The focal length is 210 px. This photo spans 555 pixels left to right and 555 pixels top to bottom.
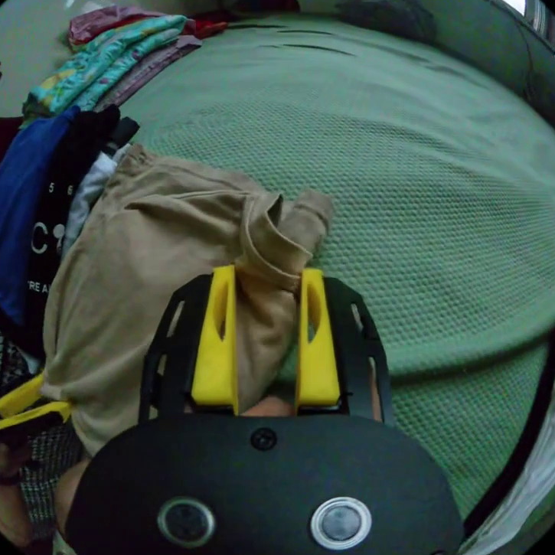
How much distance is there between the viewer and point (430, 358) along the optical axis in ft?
0.473

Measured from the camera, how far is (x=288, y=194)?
8.20 inches

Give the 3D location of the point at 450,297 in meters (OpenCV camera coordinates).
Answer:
(0.166, 0.019, 0.165)

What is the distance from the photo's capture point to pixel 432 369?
0.468ft

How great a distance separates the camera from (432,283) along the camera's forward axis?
0.562ft

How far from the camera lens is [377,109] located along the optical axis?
24.8cm

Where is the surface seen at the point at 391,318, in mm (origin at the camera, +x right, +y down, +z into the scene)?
(97, 34, 166)

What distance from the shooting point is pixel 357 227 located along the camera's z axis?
0.194 metres

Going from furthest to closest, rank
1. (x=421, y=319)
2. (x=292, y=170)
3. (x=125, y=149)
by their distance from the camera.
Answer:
1. (x=125, y=149)
2. (x=292, y=170)
3. (x=421, y=319)

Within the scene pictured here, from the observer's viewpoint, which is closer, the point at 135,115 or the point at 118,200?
the point at 118,200

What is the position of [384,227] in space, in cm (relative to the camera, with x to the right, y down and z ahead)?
(10.6, -4.9, 19.2)

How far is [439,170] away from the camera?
8.07 inches

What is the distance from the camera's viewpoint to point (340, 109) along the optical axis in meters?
0.250

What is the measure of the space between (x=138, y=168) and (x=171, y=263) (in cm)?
16.4

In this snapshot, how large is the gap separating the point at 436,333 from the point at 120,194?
37.8 cm

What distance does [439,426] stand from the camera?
5.20 inches

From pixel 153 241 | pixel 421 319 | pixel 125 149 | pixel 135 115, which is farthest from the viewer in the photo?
pixel 135 115

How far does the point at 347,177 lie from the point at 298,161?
5.9 cm

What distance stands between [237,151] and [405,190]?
0.203 m

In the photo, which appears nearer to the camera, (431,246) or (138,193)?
(431,246)

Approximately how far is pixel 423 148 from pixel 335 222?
0.621 ft

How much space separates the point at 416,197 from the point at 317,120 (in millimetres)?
165

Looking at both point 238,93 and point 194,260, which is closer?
point 194,260
